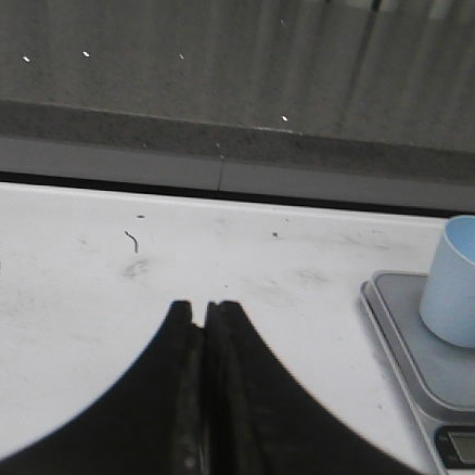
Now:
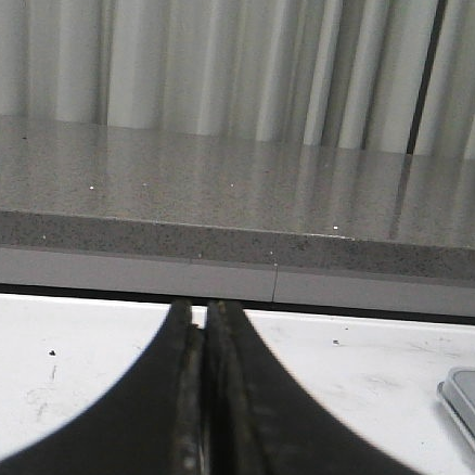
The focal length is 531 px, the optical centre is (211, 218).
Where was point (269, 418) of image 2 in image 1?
on the gripper
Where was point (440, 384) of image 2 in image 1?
[364, 284]
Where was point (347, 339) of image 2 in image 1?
[286, 232]
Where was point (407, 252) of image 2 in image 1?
[352, 147]
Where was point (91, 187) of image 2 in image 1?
[25, 57]
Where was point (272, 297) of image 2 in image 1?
[218, 186]
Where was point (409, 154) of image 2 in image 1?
[374, 11]
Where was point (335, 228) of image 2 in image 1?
[284, 119]
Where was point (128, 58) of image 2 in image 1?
out of view
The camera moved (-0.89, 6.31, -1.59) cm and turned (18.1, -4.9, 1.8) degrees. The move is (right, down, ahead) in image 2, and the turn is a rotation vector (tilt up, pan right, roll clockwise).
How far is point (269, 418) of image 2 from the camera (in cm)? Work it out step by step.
Same point in image 1: it moves with the camera, so can't triangulate
Depth ≈ 7.3 cm
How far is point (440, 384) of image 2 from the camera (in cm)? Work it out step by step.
Same point in image 1: (364, 284)
Lens distortion: small
With the camera's turn undone = (364, 284) rotated by (-18.1, 4.9, -1.8) degrees = (438, 466)
Parallax in y = 466 - 384 = 82 px
Pixels from centre = 466 - 218 = 248 px
Depth = (focal length * move down - pixels from centre * move ahead) / parallax = (531 * 6.31 - 248 * (-1.59)) / 82 = (3350.61 - (-394.32)) / 82 = 3744.93 / 82 = 45.7 cm
